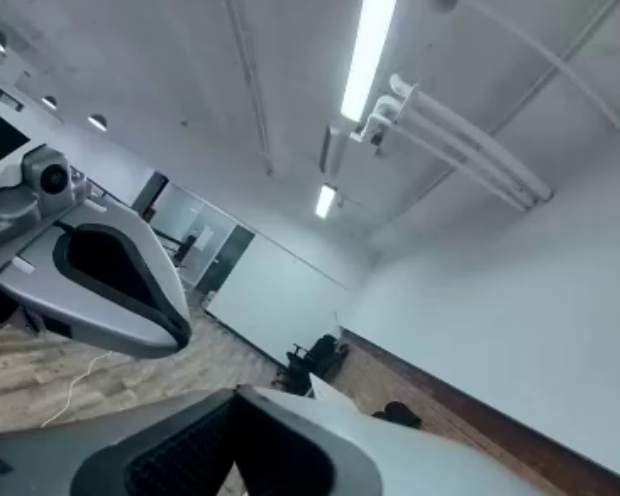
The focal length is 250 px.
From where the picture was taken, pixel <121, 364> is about 1.63 m away.
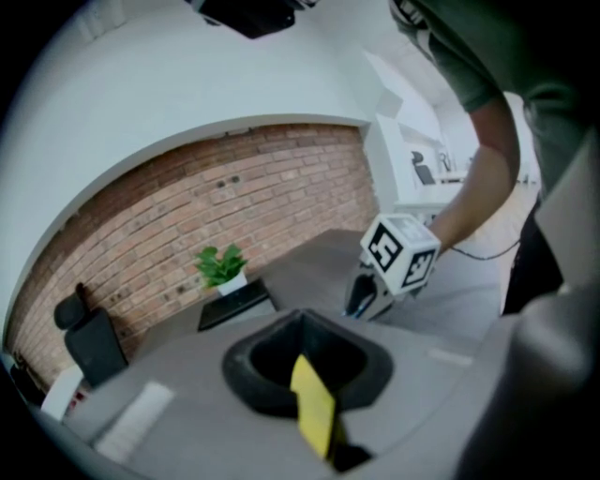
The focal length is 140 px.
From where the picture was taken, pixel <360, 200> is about 1.02 m away.
